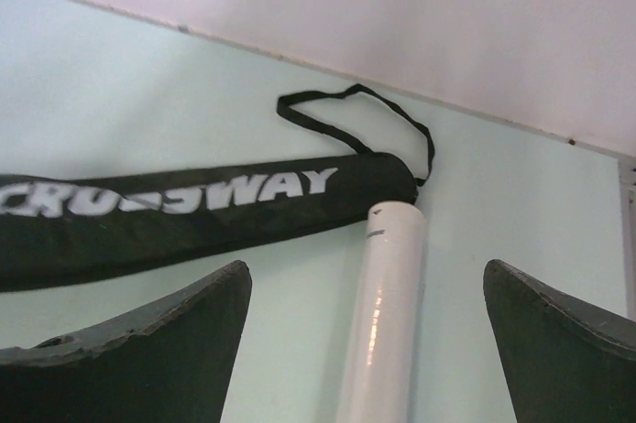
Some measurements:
The z-distance from the camera to the lettered bag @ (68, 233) is 40 centimeters.
The lateral offset of the lettered bag from the gripper fingertips is 30 centimeters to the left.
